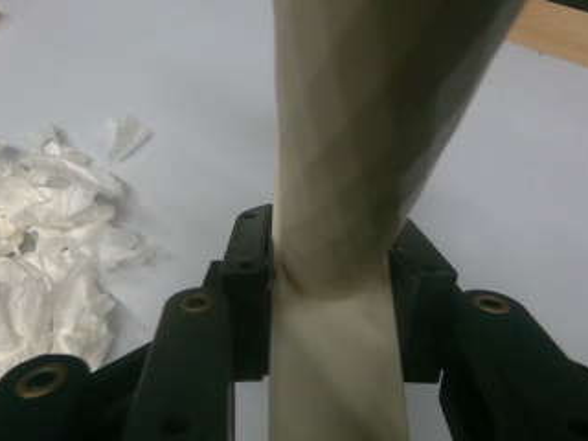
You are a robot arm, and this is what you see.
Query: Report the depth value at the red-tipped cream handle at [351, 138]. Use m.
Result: Approx. 0.048 metres.
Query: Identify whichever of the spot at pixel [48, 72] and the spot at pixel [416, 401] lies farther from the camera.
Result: The spot at pixel [48, 72].
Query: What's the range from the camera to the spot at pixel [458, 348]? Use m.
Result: Approx. 0.067 metres.
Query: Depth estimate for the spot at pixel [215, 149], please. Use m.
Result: Approx. 0.215 metres.
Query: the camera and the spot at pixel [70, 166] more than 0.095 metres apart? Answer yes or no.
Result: Yes.
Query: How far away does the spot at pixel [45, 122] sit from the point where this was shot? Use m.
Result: Approx. 0.221 metres.
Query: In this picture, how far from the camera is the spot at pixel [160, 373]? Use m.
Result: Approx. 0.056 metres.
